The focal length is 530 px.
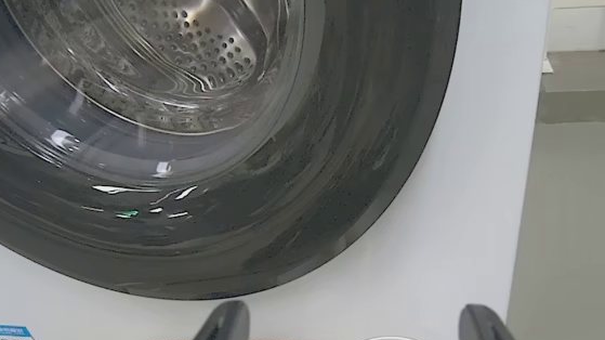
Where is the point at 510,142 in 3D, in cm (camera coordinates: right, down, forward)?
(14.8, -1.9, 37.6)

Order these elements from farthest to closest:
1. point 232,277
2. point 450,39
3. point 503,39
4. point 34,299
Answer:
1. point 34,299
2. point 232,277
3. point 503,39
4. point 450,39

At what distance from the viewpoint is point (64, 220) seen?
17.68 inches

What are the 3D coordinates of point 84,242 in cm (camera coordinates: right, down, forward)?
(-17.9, 6.1, 45.2)

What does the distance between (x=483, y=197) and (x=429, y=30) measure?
15.7cm

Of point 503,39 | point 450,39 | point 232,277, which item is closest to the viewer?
point 450,39

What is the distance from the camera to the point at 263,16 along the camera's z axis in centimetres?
41.0

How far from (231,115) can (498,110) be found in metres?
0.205

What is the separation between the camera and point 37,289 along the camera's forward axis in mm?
539

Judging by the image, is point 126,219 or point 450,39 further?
point 126,219

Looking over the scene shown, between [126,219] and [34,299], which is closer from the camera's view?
[126,219]

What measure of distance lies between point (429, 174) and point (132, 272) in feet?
0.846

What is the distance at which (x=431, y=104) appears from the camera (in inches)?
12.44

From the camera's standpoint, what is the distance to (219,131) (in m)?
0.443

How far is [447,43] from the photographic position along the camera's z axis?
0.298 m

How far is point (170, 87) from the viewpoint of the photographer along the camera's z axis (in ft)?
1.510

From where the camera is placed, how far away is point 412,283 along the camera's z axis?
1.489 feet

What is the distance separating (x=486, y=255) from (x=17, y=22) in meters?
0.420

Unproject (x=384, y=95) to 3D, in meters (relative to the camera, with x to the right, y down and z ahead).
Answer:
(0.051, -0.044, 0.329)

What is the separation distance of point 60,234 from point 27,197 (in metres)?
0.038

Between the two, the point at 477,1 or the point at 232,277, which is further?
the point at 232,277

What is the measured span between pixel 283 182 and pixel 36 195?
0.211 m

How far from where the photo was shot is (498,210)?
0.405 m
